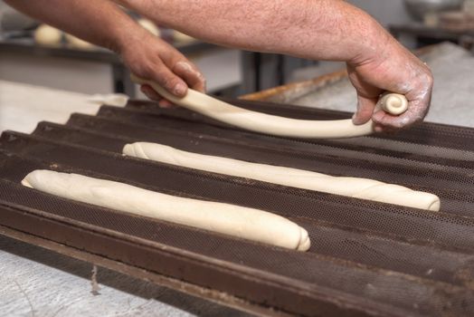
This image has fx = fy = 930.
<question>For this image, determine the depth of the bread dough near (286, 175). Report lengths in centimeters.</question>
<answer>Around 108.4 centimeters.</answer>
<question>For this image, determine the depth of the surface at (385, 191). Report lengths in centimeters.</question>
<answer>Around 102.4 centimeters.</answer>
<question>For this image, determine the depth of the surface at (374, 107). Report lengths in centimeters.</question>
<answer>Around 110.6 centimeters.</answer>
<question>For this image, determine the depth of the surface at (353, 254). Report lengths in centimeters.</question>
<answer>Around 93.2 centimeters.</answer>
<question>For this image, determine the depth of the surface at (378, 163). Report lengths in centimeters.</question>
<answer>Around 112.3 centimeters.</answer>
